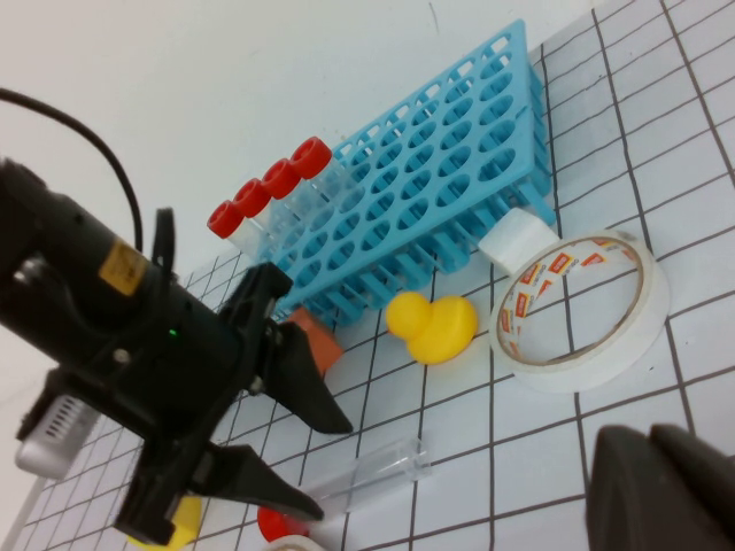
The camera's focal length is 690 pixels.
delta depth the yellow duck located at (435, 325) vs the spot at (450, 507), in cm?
6.1 centimetres
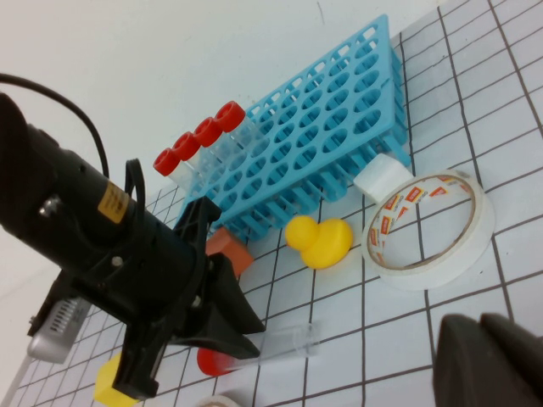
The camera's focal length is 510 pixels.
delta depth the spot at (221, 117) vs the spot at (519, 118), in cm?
14.4 centimetres
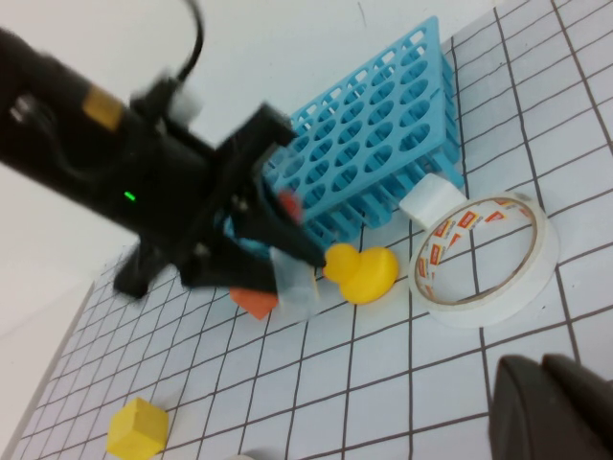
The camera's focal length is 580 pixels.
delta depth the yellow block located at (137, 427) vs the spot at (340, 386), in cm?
7.7 centimetres
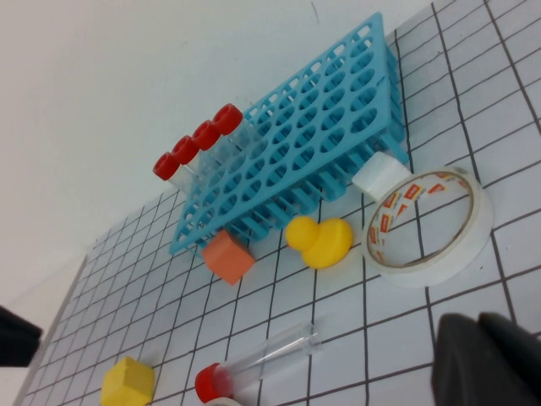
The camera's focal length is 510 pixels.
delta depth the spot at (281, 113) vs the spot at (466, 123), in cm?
13.0 centimetres
